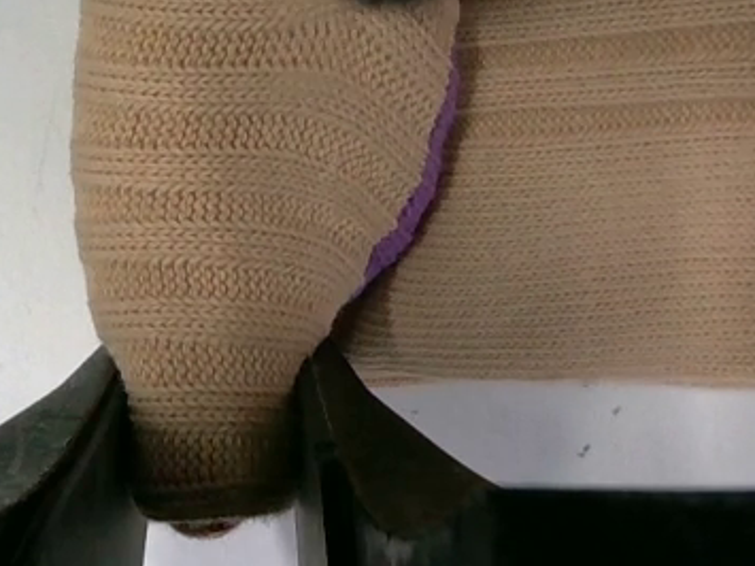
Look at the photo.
Question: Must the jaws be moved left so they line up with the tan ribbed sock located at <677, 196>?
Answer: no

